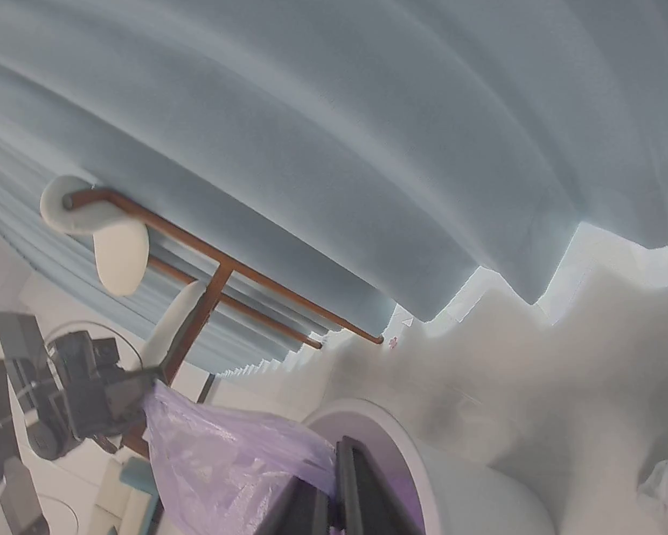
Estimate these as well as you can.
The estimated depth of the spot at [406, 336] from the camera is 566 mm.
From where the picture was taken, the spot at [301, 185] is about 387 mm away.
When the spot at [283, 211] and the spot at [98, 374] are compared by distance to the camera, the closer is the spot at [98, 374].
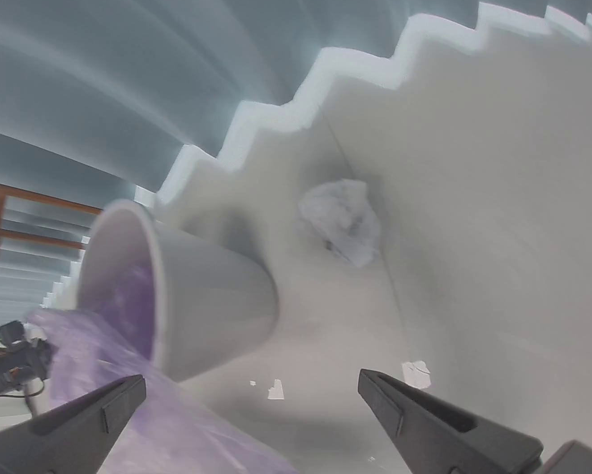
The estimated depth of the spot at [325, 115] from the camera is 403 mm.
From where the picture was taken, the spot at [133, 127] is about 405 mm away.
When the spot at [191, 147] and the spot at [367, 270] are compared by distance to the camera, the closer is the spot at [367, 270].
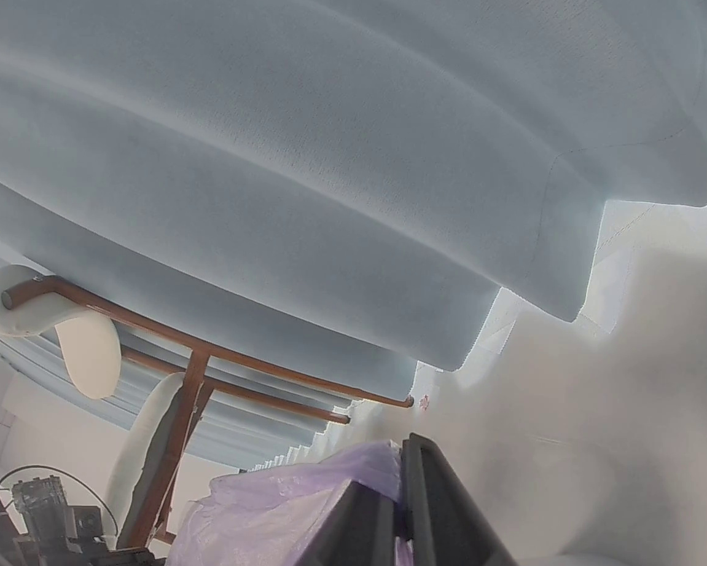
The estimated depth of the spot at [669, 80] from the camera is 108 mm.
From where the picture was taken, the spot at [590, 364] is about 255 mm away.
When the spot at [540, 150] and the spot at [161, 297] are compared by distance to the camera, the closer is the spot at [540, 150].
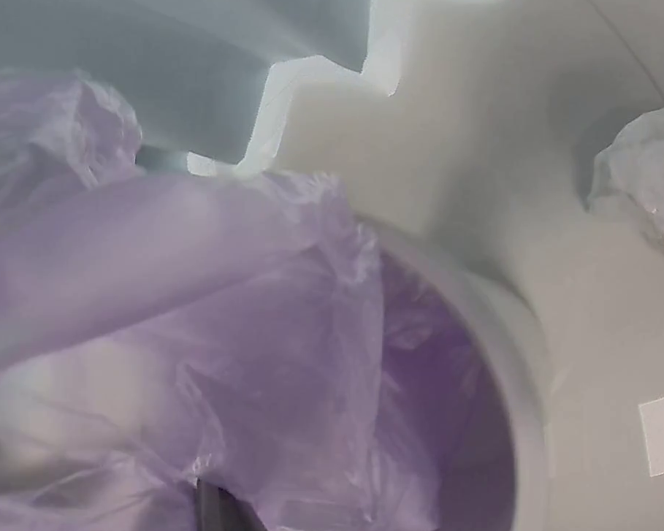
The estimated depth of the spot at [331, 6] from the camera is 329 mm.
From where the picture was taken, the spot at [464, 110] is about 358 mm away.
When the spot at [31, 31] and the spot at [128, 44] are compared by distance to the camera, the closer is the spot at [31, 31].
